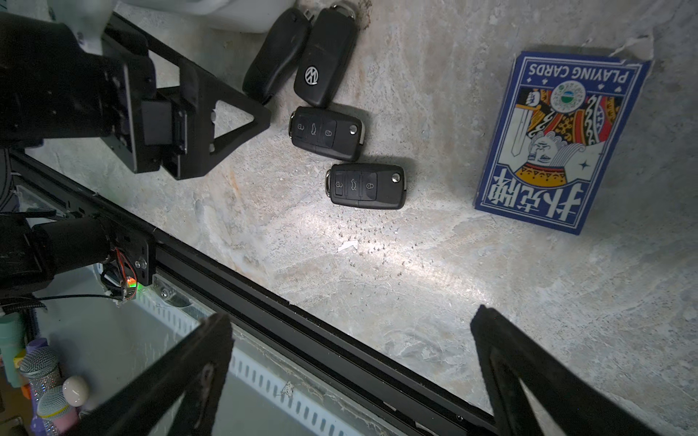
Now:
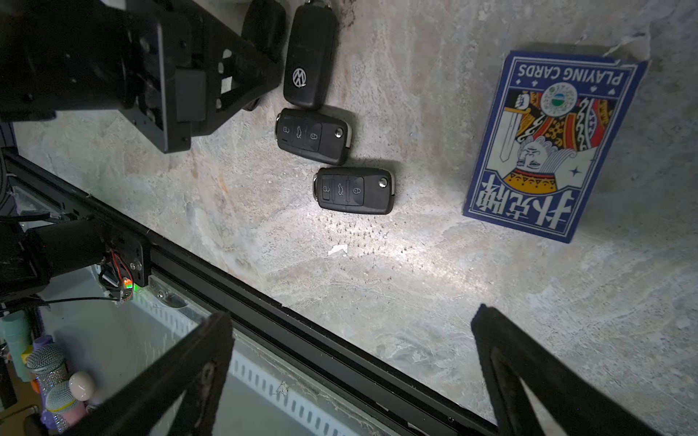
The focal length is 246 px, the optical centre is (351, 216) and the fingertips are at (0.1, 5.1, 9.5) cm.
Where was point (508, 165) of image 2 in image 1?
[519, 159]
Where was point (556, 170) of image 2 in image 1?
[566, 164]
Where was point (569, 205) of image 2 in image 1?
[579, 198]
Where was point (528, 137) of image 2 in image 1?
[539, 132]
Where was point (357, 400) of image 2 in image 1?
[364, 400]
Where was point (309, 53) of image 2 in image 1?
[323, 53]
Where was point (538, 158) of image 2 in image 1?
[548, 152]
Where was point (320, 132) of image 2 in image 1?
[334, 128]
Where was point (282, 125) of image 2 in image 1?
[296, 122]
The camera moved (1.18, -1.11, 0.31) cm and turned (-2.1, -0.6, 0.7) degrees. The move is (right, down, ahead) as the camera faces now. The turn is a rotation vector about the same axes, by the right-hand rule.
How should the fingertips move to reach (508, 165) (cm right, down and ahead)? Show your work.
Same point in image 1: (519, 159)
Lens distortion: small
Without the rotation = (519, 159) rotated by (2.1, 0.6, -0.7) degrees = (524, 147)
Disparity in y = 147 − 165 = -18 px
Pixels from centre = 147 − 216 = -69 px
Depth = (focal length × move down − pixels from centre × move ahead) ÷ disparity = (246 × (-1.11) − (-69) × 0.31) ÷ (-18) = (-273.06 − (-21.39)) ÷ (-18) = -251.67 ÷ (-18) = 14.0 cm
Right of the camera ≈ 8.9 cm
Down from the camera ≈ -2.7 cm
From the fingertips = (right, down, depth) − fingertips = (8.9, -2.7, 14.0) − (0.1, 5.1, 9.5) = (8.8, -7.8, 4.5) cm
If I closed now, would that point be between the fingertips? no
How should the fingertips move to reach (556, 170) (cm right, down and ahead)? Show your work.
Same point in image 1: (566, 164)
Lens distortion: small
Without the rotation = (566, 164) rotated by (2.1, 0.6, -0.7) degrees = (572, 151)
Disparity in y = 151 − 170 = -19 px
Pixels from centre = 151 − 216 = -65 px
Depth = (focal length × move down − pixels from centre × move ahead) ÷ disparity = (246 × (-1.11) − (-65) × 0.31) ÷ (-19) = (-273.06 − (-20.15)) ÷ (-19) = -252.91 ÷ (-19) = 13.3 cm
Right of the camera ≈ 11.1 cm
Down from the camera ≈ -2.3 cm
From the fingertips = (right, down, depth) − fingertips = (11.1, -2.3, 13.3) − (0.1, 5.1, 9.5) = (11.0, -7.4, 3.8) cm
If I closed now, would that point be between the fingertips? no
